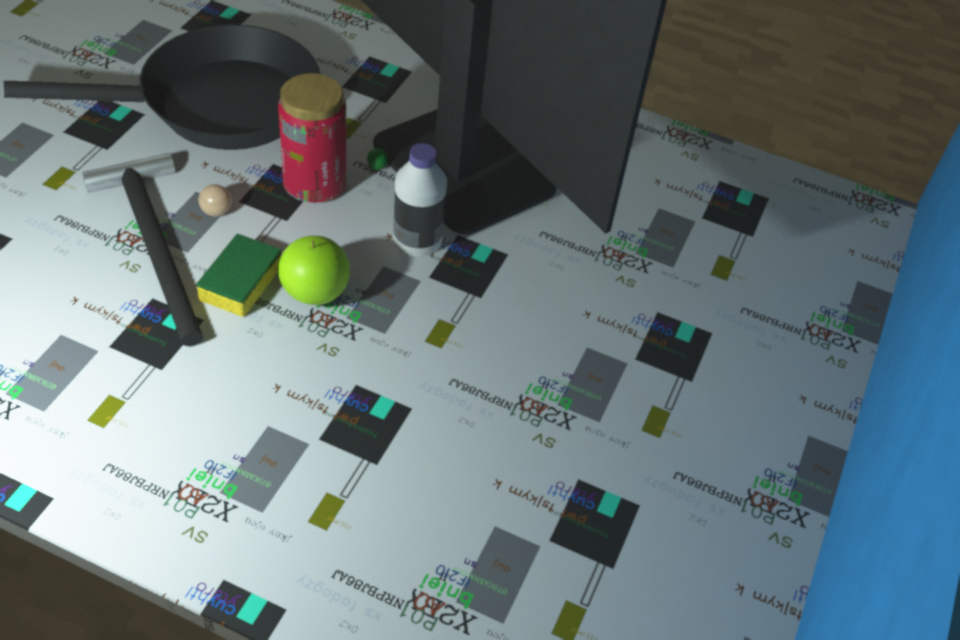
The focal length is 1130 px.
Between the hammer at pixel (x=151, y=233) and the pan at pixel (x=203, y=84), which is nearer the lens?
The hammer.

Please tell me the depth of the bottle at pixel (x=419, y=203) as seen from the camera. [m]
Approx. 1.34 m.

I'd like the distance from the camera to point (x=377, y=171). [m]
Approx. 1.50 m.

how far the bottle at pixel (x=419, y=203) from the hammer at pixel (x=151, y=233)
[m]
Approx. 0.32 m.

